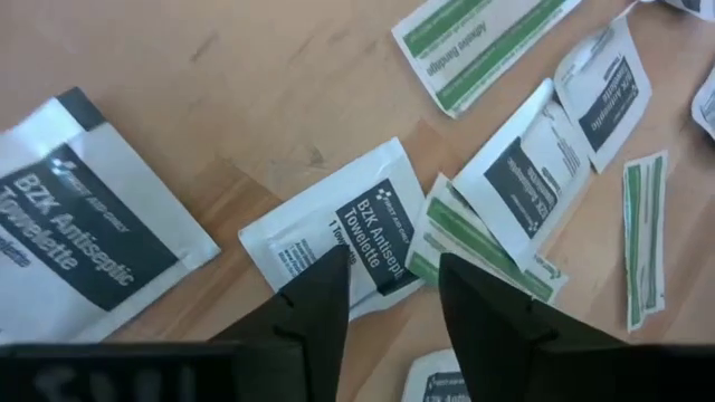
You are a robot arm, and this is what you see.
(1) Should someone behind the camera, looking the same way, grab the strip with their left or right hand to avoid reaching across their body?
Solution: Right
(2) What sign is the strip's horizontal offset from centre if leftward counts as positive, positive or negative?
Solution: Negative
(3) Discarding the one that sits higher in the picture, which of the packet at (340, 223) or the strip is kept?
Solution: The packet
